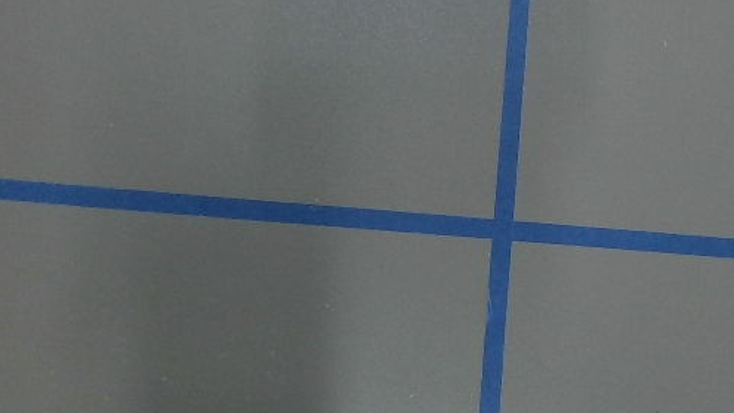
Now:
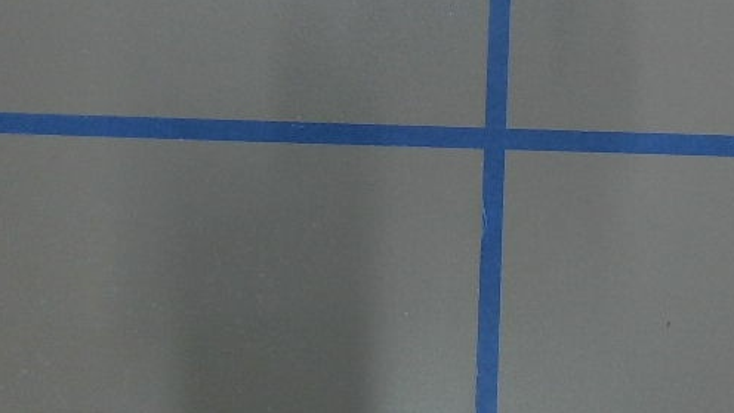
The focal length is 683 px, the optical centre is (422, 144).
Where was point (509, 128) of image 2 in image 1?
[517, 220]
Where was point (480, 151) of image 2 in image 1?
[488, 241]
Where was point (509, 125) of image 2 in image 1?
[517, 217]
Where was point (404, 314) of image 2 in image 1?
[409, 396]
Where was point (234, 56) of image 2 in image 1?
[257, 138]
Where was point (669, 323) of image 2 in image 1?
[657, 412]
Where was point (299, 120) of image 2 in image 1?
[317, 203]
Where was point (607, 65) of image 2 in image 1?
[609, 166]
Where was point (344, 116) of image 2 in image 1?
[360, 201]
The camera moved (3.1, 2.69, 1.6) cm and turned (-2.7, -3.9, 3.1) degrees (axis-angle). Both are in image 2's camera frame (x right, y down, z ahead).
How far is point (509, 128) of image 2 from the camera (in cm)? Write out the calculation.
Match in image 1: (517, 220)
Lens distortion: small
With the camera's turn undone = (517, 220) rotated by (2.7, 3.9, -3.1) degrees = (568, 182)
Shift in x = 568 - 509 = 59 px
Pixels from centre = 568 - 422 = 146 px
Depth = (focal length · move right - pixels from centre · move ahead) / shift = (683 · 3.1 - 146 · 1.6) / 59 = (2117.3 - 233.6) / 59 = 1883.7 / 59 = 31.9 cm
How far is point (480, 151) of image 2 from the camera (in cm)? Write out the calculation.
Match in image 1: (488, 241)
Lens distortion: small
With the camera's turn undone = (488, 241) rotated by (2.7, 3.9, -3.1) degrees = (539, 204)
Shift in x = 539 - 480 = 59 px
Pixels from centre = 539 - 422 = 117 px
Depth = (focal length · move right - pixels from centre · move ahead) / shift = (683 · 3.1 - 117 · 1.6) / 59 = (2117.3 - 187.2) / 59 = 1930.1 / 59 = 32.7 cm
